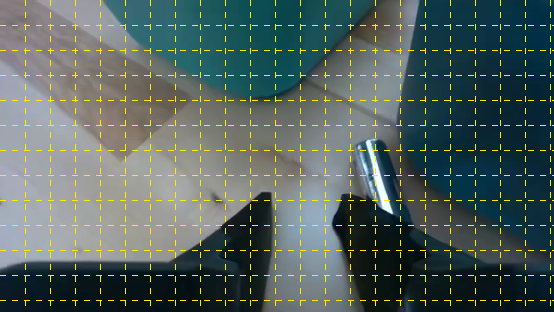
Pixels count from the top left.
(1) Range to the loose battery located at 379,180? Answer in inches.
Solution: I'd estimate 3.3 inches.
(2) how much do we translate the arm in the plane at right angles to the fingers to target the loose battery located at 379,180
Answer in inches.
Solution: It needs 0.8 inches right and 0.8 inches up.
